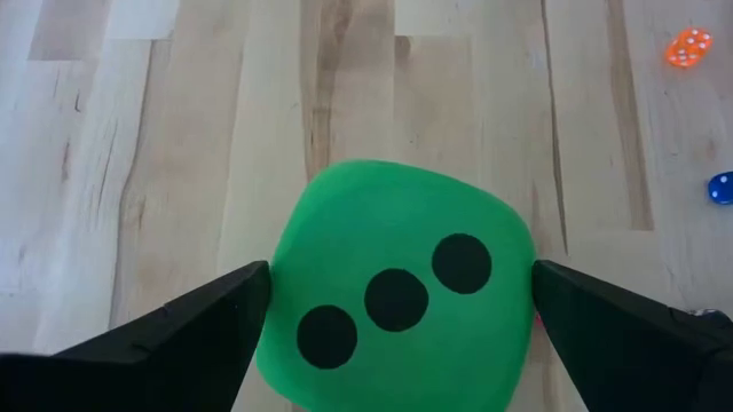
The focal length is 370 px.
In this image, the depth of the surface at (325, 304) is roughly 10.4 centimetres.
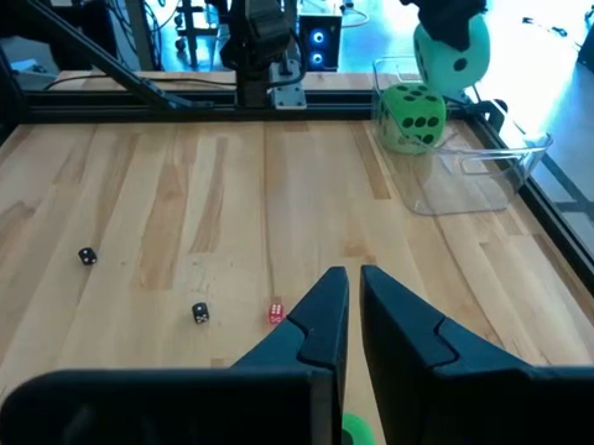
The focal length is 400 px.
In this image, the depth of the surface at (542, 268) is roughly 44.6 centimetres.
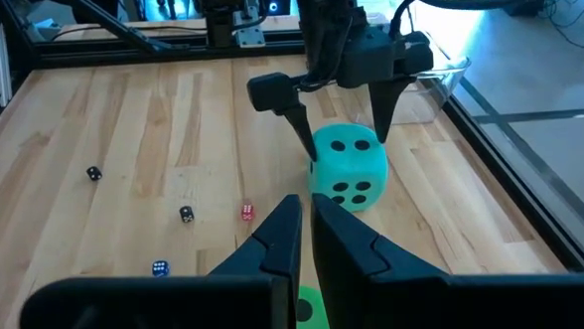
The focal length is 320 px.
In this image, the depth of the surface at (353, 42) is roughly 26.7 centimetres.
